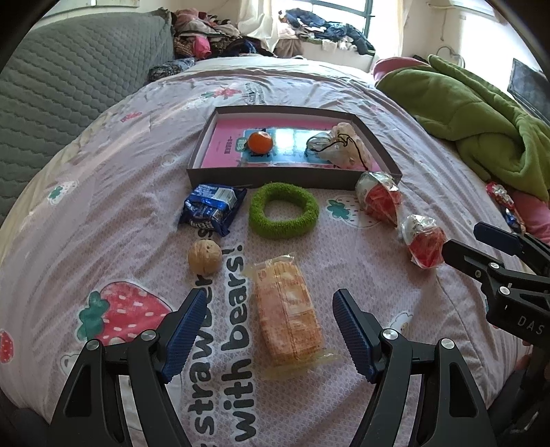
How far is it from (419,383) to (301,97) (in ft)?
2.099

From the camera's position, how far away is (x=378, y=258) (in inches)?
7.85

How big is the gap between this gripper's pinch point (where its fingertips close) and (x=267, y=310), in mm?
22

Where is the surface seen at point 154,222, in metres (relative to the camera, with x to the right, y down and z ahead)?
(-0.137, -0.016, 0.220)

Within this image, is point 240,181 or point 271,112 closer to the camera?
point 240,181

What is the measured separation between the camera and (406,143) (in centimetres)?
38.9

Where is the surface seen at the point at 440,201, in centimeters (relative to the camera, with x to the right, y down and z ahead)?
(28.3, -5.7, 27.0)

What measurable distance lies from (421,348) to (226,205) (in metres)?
0.205

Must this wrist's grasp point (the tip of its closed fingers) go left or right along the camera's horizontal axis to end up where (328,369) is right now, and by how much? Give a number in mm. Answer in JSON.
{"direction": "right", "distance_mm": 44}

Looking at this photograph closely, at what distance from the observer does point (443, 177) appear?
1.048 ft

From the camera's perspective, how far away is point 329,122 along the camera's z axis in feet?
1.313

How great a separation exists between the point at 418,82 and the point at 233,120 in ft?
2.262

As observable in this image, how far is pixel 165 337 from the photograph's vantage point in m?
0.071

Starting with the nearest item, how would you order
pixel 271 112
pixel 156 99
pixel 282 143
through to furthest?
pixel 282 143 → pixel 271 112 → pixel 156 99

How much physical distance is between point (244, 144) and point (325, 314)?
28.1cm

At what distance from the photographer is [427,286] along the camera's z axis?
17.9 centimetres

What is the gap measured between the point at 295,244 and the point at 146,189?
0.207 meters

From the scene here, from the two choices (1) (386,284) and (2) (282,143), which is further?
(2) (282,143)

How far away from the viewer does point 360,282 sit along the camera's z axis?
18.0 centimetres

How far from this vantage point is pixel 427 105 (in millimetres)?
481

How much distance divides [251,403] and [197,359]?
5.4 cm

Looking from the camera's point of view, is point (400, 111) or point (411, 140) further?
point (400, 111)

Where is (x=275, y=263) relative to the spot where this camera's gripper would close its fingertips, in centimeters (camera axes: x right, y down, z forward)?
(0.3, -1.4, 3.3)

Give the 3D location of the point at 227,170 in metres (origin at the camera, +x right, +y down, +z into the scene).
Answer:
(-0.054, -0.079, 0.246)

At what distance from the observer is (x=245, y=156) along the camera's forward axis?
1.011 ft

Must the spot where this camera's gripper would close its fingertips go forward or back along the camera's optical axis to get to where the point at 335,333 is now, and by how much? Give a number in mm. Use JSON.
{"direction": "forward", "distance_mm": 22}

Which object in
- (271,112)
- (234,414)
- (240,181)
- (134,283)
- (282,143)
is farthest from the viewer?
(271,112)
